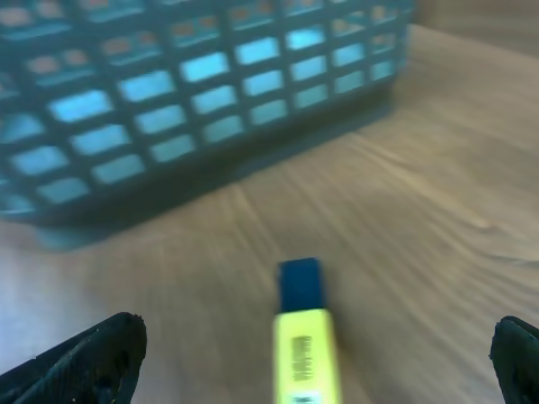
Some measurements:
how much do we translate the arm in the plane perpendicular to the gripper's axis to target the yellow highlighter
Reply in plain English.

Move 0.007 m to the left and 0.055 m down to align with the yellow highlighter.

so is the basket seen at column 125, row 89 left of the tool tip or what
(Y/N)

Y

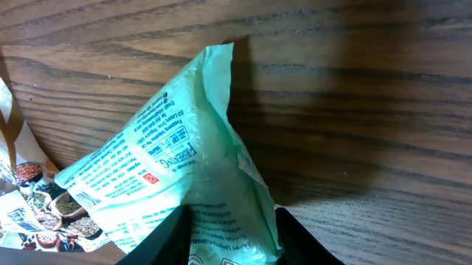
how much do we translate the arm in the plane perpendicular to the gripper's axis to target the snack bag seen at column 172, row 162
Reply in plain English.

Move 0.022 m to the left and 0.024 m up to align with the snack bag seen at column 172, row 162.

